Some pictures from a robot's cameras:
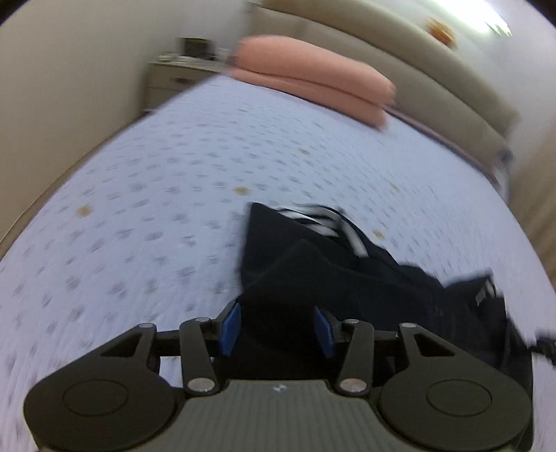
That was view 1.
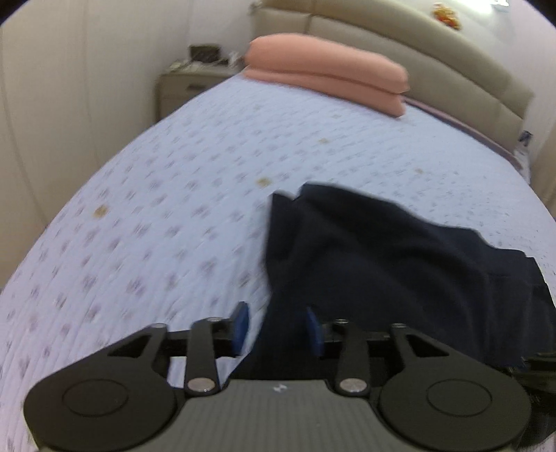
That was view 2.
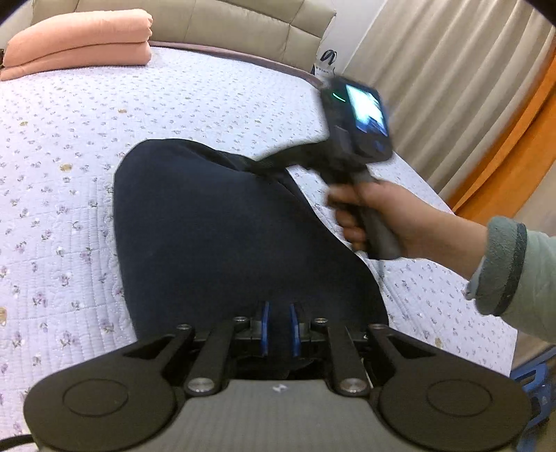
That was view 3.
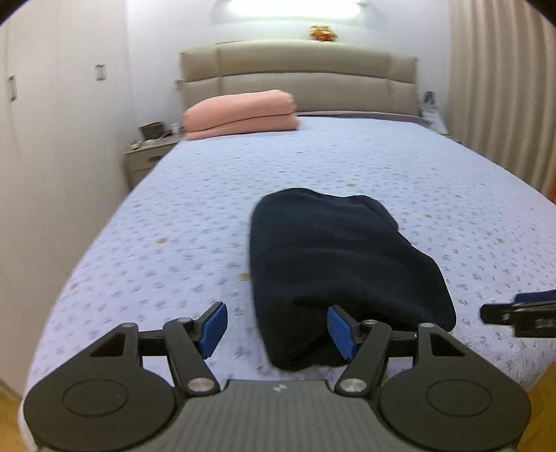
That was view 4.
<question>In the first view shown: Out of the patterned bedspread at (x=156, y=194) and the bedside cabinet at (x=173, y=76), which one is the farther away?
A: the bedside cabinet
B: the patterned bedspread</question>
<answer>A</answer>
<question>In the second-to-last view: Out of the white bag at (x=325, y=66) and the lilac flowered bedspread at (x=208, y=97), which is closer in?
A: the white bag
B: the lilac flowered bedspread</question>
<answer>B</answer>
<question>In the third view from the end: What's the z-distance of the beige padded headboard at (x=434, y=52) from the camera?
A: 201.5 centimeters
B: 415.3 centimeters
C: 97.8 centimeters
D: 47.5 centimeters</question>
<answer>C</answer>
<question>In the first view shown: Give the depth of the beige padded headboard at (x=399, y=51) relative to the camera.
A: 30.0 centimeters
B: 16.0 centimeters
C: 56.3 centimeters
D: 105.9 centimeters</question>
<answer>D</answer>
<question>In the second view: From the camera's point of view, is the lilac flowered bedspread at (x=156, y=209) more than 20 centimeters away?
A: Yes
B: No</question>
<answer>A</answer>
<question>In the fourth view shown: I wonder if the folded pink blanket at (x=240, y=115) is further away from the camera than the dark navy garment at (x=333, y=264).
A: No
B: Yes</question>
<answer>B</answer>
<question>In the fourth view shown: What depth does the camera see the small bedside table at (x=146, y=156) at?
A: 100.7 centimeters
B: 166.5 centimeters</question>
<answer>B</answer>
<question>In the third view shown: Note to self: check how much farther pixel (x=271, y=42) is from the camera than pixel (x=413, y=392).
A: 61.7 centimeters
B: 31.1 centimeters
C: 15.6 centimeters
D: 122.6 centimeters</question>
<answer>D</answer>
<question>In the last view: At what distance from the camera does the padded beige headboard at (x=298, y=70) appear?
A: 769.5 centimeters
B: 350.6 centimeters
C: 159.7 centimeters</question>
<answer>C</answer>
